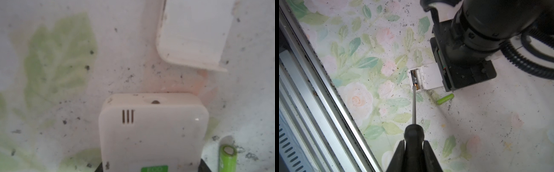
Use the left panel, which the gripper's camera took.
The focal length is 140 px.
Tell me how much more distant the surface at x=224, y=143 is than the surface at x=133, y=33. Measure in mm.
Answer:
27 millimetres
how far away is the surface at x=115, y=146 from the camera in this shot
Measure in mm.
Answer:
70 millimetres
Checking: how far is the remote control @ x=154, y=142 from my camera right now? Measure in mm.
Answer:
69 millimetres
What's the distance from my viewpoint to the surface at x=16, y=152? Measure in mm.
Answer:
91 millimetres
